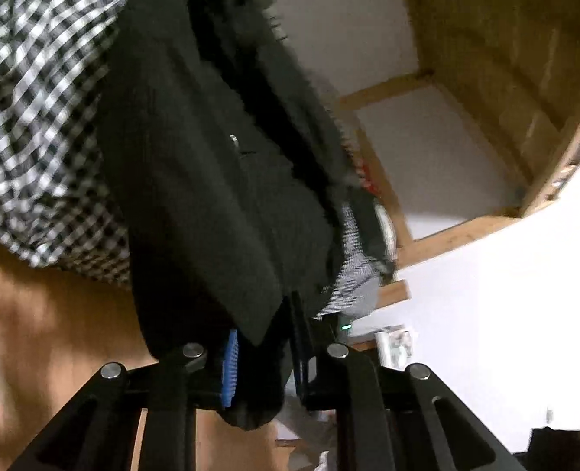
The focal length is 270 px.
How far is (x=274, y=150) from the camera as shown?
27.0 cm

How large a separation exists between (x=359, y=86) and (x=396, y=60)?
31.8 cm

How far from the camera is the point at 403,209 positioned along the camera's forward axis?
1275 mm

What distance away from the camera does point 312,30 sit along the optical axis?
1.102 m

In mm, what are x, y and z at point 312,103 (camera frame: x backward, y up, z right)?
(-280, 152, 28)

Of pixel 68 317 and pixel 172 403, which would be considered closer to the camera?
pixel 172 403

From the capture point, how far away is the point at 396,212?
1276mm

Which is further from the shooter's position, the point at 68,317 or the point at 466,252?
the point at 466,252

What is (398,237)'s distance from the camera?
1.227 metres

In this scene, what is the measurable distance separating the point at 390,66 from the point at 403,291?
1351 mm

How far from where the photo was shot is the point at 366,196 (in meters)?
1.002

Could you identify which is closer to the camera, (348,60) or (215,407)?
(215,407)

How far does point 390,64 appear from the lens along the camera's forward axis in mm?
1342

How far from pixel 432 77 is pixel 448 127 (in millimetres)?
438

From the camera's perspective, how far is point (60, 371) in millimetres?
303

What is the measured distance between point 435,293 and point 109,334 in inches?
48.93

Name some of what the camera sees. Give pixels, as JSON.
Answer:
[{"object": "wooden table", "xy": [37, 322]}, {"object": "black jacket", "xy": [201, 175]}, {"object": "white wall", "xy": [508, 318]}, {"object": "black-and-white checked garment", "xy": [14, 123]}]

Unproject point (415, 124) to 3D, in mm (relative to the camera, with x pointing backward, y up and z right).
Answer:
(-1360, 654, 760)
